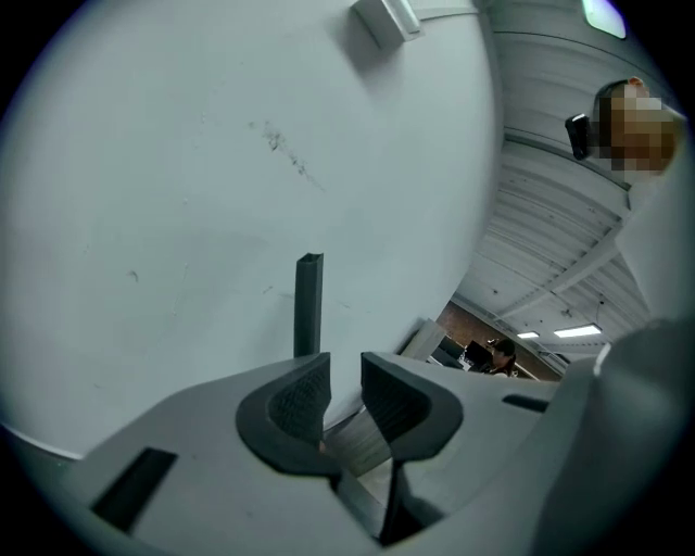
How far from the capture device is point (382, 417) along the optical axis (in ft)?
0.265

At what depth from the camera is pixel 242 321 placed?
0.207 meters

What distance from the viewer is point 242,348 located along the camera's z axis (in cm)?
22.5

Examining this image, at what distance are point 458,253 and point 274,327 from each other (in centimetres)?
117.9

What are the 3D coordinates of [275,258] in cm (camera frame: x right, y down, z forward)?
(-9.4, -2.3, 20.2)

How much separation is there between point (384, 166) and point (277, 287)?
25.9 cm

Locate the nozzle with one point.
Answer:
(308, 307)

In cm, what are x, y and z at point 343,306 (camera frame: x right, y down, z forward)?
(-1.0, 6.6, 35.5)

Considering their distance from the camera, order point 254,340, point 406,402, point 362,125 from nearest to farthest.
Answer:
point 406,402 → point 362,125 → point 254,340

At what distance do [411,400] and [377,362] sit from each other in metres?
0.032

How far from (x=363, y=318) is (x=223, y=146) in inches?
17.60

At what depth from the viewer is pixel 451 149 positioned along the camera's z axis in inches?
13.76

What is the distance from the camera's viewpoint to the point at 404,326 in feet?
2.689

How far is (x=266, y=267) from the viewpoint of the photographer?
199 millimetres

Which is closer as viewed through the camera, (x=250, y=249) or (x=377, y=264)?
(x=250, y=249)

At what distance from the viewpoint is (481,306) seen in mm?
4976

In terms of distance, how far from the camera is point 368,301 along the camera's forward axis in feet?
1.372

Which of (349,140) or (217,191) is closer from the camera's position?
(217,191)
